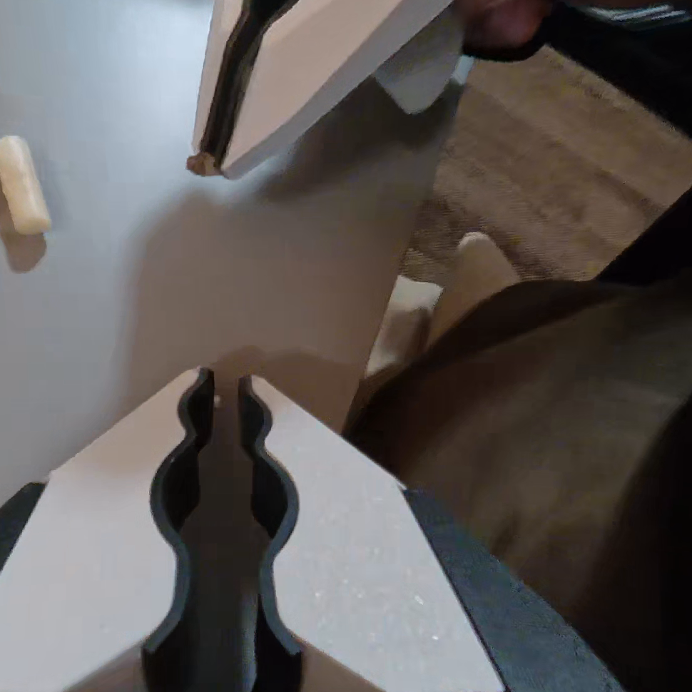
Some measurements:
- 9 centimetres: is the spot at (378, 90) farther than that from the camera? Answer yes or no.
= yes
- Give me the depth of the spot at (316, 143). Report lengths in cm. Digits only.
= 21
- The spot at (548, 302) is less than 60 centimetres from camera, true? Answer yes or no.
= yes
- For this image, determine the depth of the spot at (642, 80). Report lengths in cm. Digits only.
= 28
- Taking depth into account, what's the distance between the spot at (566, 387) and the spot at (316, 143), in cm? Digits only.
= 12
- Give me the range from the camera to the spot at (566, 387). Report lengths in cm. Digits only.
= 20
